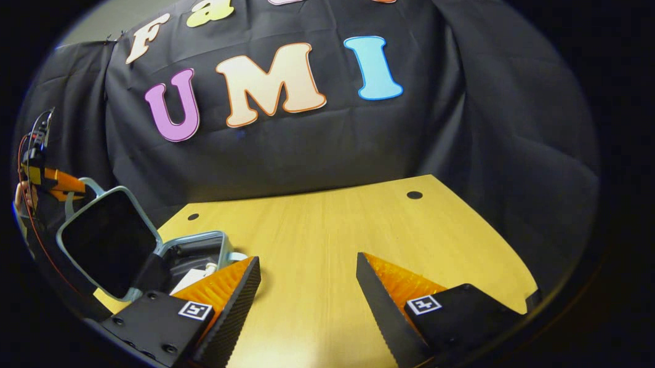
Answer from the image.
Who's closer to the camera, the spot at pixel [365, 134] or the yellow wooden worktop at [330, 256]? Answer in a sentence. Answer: For the spot at pixel [365, 134] versus the yellow wooden worktop at [330, 256], closer to the camera is the yellow wooden worktop at [330, 256].
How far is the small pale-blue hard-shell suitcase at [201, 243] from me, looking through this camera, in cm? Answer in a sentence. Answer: In camera coordinates, the small pale-blue hard-shell suitcase at [201, 243] has a depth of 44.0cm.
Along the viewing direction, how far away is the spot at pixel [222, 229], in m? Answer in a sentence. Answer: The camera sees the spot at pixel [222, 229] at a depth of 0.594m.
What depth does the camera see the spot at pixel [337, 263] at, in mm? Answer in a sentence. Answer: The spot at pixel [337, 263] appears at a camera distance of 433mm.
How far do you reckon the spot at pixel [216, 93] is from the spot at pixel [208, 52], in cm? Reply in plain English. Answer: Straight-line distance, the spot at pixel [216, 93] to the spot at pixel [208, 52]: 23.0cm.
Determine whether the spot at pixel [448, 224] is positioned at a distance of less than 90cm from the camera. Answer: yep
